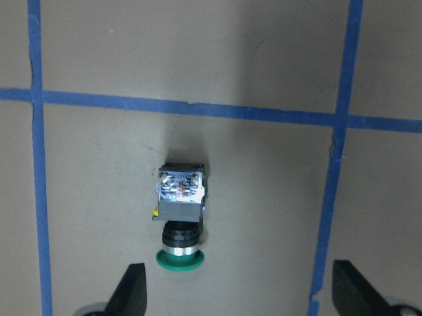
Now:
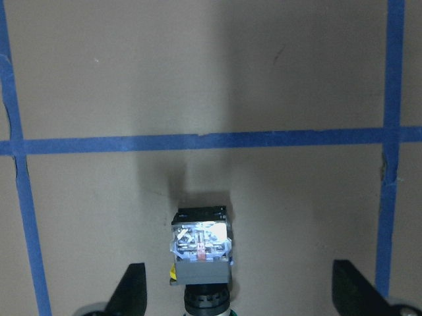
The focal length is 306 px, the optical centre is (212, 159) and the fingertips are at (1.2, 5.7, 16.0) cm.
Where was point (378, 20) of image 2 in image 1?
[339, 27]
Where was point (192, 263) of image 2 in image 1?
[171, 203]
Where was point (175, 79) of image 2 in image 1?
[175, 54]
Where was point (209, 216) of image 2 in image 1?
[190, 168]
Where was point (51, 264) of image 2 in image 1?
[53, 199]
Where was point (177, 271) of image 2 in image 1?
[159, 209]
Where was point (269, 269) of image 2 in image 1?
[233, 220]
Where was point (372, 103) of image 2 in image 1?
[329, 93]
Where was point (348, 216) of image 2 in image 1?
[301, 182]
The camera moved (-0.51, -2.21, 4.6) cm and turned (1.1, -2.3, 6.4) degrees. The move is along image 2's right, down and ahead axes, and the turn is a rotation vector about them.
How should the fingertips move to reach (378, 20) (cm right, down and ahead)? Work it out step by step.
Same point in image 1: (339, 27)
Lens distortion: small
Corrected for the turn = (339, 27) rotated by (-1.1, 2.3, -6.4) degrees = (337, 18)
Shift in x = 337 - 378 = -41 px
Pixels from centre = 337 - 212 = 125 px
Depth = (focal length * move right - pixels from centre * move ahead) / shift = (306 * (-0.51) - 125 * 4.6) / (-41) = (-156.06 - 575) / (-41) = -731.06 / (-41) = 17.8 cm
Right of the camera = (x - centre x) * depth / focal length = (378 - 212) * 17.8 / 306 = 9.7 cm
Down from the camera = (y - centre y) * depth / focal length = (20 - 159) * 17.8 / 306 = -8.1 cm
Offset = (right, down, depth) - fingertips = (9.7, -8.1, 17.8) - (1.2, 5.7, 16.0) = (8.5, -13.8, 1.8) cm
Would closing now pinch that exact spot? no
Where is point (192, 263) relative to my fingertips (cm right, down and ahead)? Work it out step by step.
Same point in image 1: (171, 203)
Lens distortion: small
Corrected for the turn = (171, 203) rotated by (-1.1, 2.3, -6.4) degrees = (189, 212)
Shift in y = 212 - 263 = -51 px
Pixels from centre = 212 - 159 = 53 px
Depth = (focal length * move down - pixels from centre * move ahead) / shift = (306 * (-2.21) - 53 * 4.6) / (-51) = (-676.26 - 243.8) / (-51) = -920.06 / (-51) = 18.0 cm
Right of the camera = (x - centre x) * depth / focal length = (192 - 212) * 18.0 / 306 = -1.2 cm
Down from the camera = (y - centre y) * depth / focal length = (263 - 159) * 18.0 / 306 = 6.1 cm
Offset = (right, down, depth) - fingertips = (-1.2, 6.1, 18.0) - (1.2, 5.7, 16.0) = (-2.4, 0.4, 2.0) cm
Would closing now pinch that exact spot? no
